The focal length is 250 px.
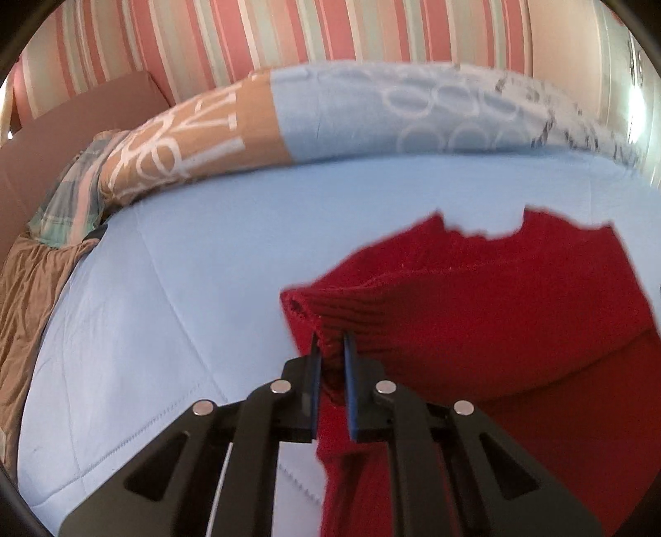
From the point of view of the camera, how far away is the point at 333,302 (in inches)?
4.94

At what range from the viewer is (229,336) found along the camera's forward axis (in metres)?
0.219

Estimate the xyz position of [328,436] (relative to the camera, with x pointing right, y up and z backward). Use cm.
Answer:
(-0.1, -9.8, -12.8)

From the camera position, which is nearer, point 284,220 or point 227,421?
point 227,421

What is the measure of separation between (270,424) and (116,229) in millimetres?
667

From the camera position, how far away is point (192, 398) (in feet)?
0.580

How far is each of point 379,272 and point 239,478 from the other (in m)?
0.206

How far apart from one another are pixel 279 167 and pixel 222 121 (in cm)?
15.1

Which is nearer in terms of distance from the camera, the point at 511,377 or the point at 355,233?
the point at 511,377

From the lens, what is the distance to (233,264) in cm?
28.6

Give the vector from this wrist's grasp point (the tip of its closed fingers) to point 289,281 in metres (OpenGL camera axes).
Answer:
(-0.041, 0.025, -0.122)

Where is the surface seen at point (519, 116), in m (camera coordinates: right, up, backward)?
(0.384, 0.315, -0.335)

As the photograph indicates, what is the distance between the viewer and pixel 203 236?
341 mm

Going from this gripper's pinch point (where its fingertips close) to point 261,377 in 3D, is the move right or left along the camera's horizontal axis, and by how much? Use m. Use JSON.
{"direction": "left", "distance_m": 0.055}

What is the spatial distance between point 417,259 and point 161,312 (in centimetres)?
28.9

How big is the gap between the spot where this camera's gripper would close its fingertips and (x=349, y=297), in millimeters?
24

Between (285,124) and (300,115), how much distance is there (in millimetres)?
31

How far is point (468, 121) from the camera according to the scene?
1.168ft

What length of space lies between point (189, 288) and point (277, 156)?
0.289 metres

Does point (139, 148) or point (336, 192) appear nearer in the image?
point (336, 192)

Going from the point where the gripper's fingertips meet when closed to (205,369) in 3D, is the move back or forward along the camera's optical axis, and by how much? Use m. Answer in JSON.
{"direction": "forward", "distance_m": 0.066}

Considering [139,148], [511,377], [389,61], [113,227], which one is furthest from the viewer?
[389,61]

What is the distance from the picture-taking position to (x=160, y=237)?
370mm

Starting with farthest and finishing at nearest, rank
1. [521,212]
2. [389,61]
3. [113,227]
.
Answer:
1. [389,61]
2. [113,227]
3. [521,212]

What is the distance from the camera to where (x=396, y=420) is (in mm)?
60

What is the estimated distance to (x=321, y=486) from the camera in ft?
0.404

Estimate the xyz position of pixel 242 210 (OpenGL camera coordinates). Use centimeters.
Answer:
(-13.6, 9.4, -36.8)
